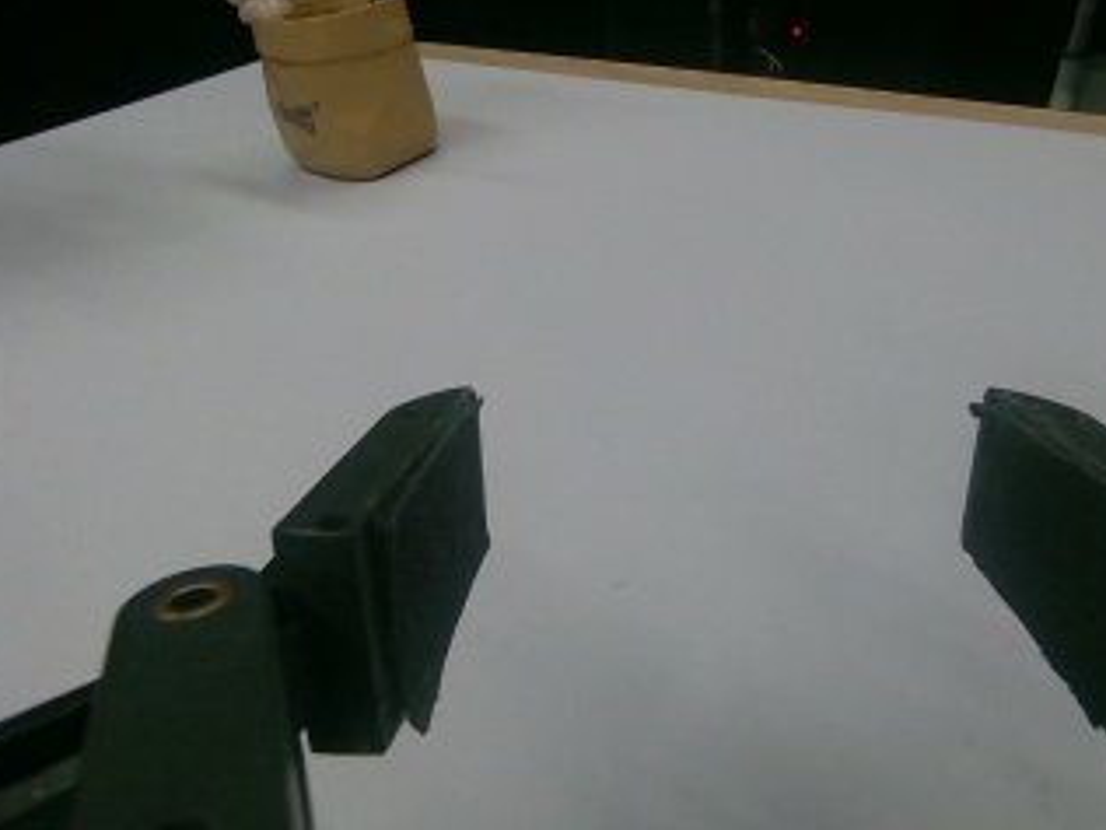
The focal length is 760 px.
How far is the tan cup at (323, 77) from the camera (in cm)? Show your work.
Actual span ≈ 7.5 cm
Edge pixels: (268, 94), (416, 51)
Span in pixels = √((416 - 268)² + (94 - 51)²) = 154 px
Distance from the camera = focal length × actual span / span in pixels = 760 × 7.5 / 154 = 37.0 cm
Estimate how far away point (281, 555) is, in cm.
7.1
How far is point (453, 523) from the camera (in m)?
0.093
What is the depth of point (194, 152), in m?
0.440
